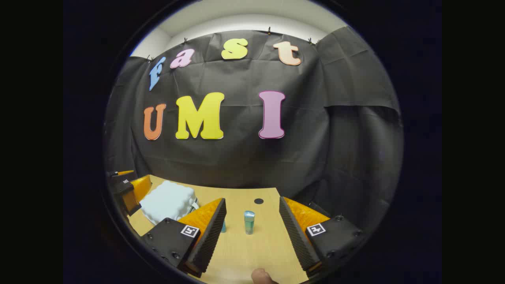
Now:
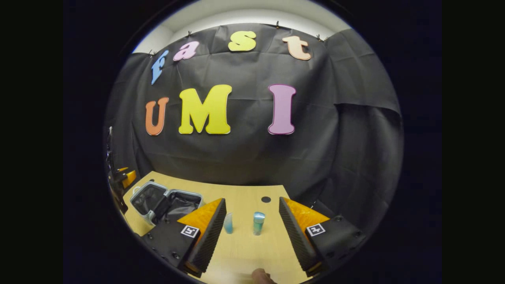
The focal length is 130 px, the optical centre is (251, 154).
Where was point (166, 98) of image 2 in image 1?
[164, 105]
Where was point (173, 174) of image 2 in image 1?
[170, 178]
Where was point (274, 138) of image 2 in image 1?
[265, 142]
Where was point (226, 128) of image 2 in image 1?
[219, 133]
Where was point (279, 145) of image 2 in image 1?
[270, 149]
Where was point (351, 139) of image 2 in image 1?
[342, 141]
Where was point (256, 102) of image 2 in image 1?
[247, 108]
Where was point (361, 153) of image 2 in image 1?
[352, 154]
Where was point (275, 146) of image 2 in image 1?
[266, 150]
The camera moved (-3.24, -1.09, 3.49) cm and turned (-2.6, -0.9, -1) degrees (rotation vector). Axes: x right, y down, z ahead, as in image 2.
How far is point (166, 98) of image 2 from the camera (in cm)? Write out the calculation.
Match in image 1: (164, 105)
Lens distortion: too large to triangulate
Depth by eye ≈ 66.5 cm
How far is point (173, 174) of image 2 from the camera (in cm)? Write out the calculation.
Match in image 1: (170, 178)
Lens distortion: too large to triangulate
Depth by eye ≈ 82.7 cm
